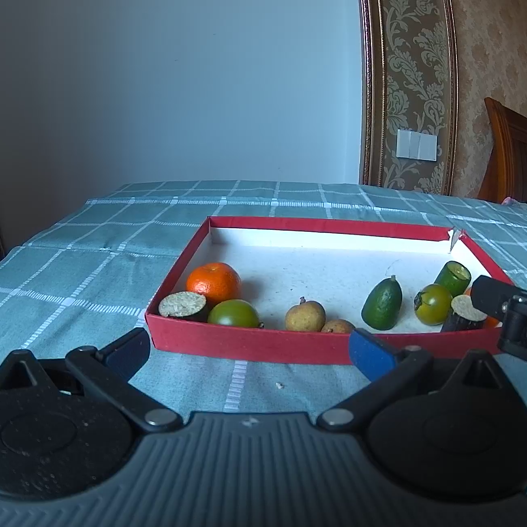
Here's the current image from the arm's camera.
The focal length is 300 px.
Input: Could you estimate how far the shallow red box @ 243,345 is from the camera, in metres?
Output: 0.187 meters.
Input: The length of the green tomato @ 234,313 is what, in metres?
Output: Estimated 0.031 meters.
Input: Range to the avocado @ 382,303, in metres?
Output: The depth is 0.211 meters.
